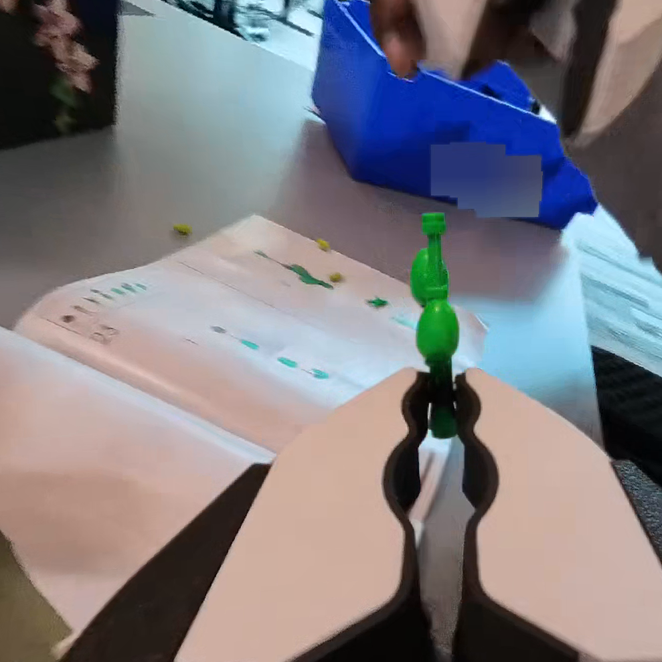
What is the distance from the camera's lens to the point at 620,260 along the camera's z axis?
9.614 ft

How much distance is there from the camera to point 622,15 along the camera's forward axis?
0.13 metres

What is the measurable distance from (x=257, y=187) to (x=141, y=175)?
0.08 metres

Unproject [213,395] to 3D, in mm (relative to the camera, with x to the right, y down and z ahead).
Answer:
(-45, 29, 235)

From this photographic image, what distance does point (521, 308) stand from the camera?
0.40 m

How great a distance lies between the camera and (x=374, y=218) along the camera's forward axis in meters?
0.46

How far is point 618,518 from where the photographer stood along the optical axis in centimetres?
7.2

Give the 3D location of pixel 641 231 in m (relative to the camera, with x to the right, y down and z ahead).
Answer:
(0.207, -0.066, 0.336)

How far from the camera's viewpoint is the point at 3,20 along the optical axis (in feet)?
1.11

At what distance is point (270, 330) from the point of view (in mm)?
287

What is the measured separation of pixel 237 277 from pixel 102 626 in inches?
10.24

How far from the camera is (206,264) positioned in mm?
325

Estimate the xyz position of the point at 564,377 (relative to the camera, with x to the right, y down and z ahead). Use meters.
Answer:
(0.153, 0.030, 0.328)

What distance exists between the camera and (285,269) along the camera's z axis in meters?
0.34
